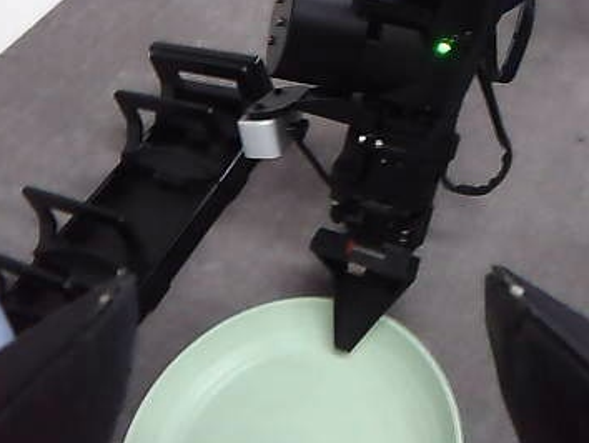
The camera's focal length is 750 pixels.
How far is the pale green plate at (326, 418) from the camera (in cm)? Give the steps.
Real size ≈ 19.6 cm
Edge pixels: (132, 418), (460, 418)
Apparent size = 460 - 132 = 328 px
Depth = focal length · real size / apparent size = 750 · 19.6 / 328 = 44.8 cm
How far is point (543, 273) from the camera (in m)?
0.49
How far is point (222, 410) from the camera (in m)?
0.47
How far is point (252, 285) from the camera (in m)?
0.54
